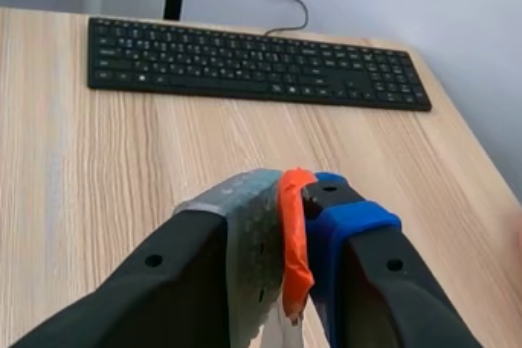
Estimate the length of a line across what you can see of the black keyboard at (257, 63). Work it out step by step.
True size ≈ 41.1 cm
Edge pixels: (88, 52), (417, 75)
Apparent size = √((417 - 88)² + (75 - 52)²) = 330 px
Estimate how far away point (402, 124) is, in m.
0.747
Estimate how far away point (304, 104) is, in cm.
71.7
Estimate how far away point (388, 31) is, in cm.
88.9
